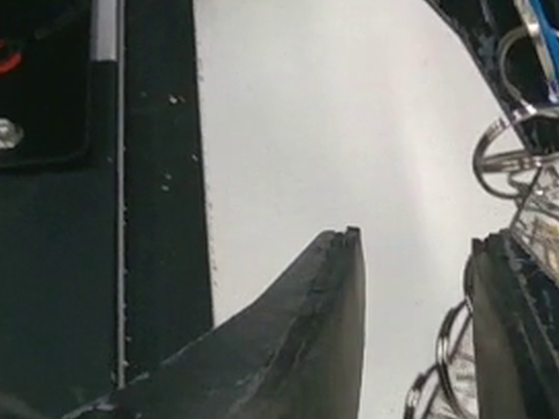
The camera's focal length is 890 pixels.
**Does the spot at [494, 319] or the spot at [132, 222] sit farther from the camera?**
spot at [132, 222]

**How far is it from the spot at [132, 222] over to the spot at [214, 241] (centimetres)?**
3.7

**what is distance between the spot at [132, 243] and the spot at [373, 411]
Give it in centimetres.**
12.6

